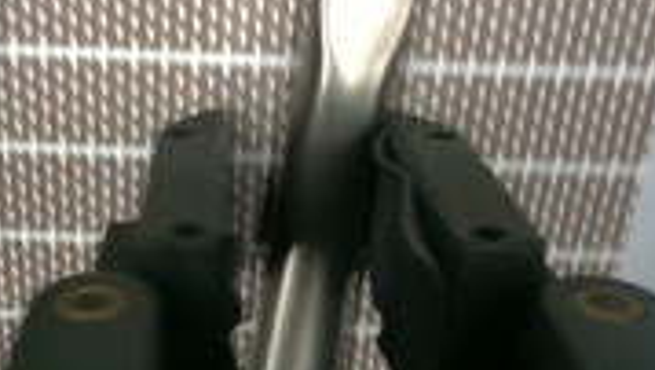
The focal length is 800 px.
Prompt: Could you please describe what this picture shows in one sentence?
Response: Two dark gripper fingers are positioned on either side of a long, shiny metal object, over a brown and white woven-looking surface.

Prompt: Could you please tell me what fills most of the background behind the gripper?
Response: A brown and white woven-looking surface

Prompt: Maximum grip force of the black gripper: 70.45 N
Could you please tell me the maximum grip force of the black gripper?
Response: The maximum grip force of the black gripper is 70.45 N.

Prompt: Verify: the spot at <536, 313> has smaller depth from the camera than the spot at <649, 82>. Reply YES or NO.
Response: YES

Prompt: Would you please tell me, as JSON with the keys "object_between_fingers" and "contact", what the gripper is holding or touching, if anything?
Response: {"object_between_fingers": "long shiny metal object, possibly a utensil", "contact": "unclear"}

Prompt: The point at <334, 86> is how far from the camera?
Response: Approx. 10.2 centimeters

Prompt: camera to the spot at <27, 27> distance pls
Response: Approx. 9.7 centimeters

